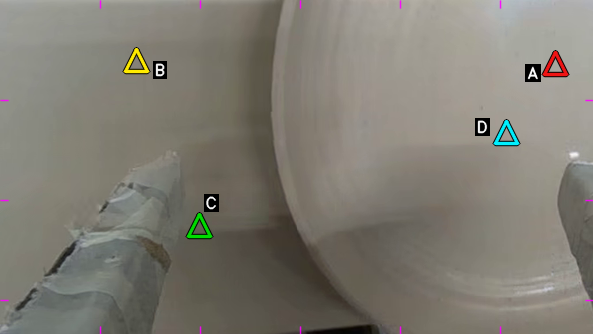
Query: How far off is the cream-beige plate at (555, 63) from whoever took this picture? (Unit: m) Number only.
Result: 0.196
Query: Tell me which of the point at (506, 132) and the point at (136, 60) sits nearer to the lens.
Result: point at (136, 60)
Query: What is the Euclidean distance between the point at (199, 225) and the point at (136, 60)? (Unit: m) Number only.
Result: 0.056
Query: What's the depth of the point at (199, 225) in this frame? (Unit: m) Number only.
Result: 0.194
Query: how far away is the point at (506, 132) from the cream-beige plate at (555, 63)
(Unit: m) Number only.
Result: 0.028
